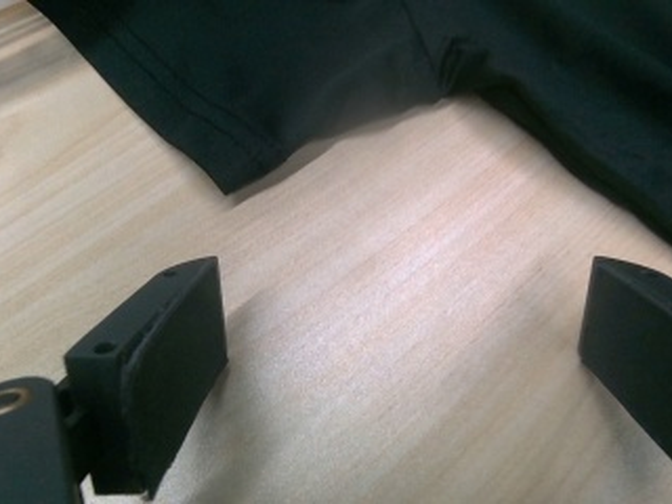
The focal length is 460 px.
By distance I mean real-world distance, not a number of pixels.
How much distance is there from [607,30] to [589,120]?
3.8 centimetres

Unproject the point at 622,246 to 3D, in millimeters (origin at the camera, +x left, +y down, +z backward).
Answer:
(-77, -1, -119)

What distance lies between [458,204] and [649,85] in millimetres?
70

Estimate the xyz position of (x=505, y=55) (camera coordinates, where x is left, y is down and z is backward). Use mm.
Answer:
(-54, -63, -142)

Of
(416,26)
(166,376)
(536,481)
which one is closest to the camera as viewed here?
(166,376)

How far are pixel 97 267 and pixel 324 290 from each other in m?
0.06

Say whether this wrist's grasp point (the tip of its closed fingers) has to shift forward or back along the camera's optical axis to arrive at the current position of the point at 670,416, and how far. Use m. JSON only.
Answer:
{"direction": "back", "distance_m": 0.045}

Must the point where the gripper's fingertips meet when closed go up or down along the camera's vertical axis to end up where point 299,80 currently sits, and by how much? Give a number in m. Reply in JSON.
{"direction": "up", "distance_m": 0.061}

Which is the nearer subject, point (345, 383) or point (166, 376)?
point (166, 376)

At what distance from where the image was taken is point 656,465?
94 mm

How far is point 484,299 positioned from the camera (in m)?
0.11

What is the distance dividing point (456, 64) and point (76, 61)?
0.404 ft

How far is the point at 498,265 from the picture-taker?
0.384 ft

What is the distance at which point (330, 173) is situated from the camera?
130 millimetres

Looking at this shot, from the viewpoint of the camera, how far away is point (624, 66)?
13.4 cm

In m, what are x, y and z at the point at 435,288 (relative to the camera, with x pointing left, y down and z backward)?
(-0.025, 0.009, -0.114)

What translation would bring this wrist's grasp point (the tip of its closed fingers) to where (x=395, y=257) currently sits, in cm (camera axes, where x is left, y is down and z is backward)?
(-0.1, -0.6, -0.6)

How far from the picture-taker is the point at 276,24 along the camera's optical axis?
0.498 ft

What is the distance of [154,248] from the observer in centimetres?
12.1

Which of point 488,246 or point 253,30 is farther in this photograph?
point 253,30

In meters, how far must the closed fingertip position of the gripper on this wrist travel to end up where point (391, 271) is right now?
0.004

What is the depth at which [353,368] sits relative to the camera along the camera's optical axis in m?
0.11

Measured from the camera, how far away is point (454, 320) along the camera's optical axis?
0.364ft

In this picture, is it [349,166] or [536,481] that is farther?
[349,166]

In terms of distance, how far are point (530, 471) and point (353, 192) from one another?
0.08 m

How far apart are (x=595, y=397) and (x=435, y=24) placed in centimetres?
12.0

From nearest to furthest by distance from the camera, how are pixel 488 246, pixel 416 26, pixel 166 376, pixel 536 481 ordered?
pixel 166 376 → pixel 536 481 → pixel 488 246 → pixel 416 26
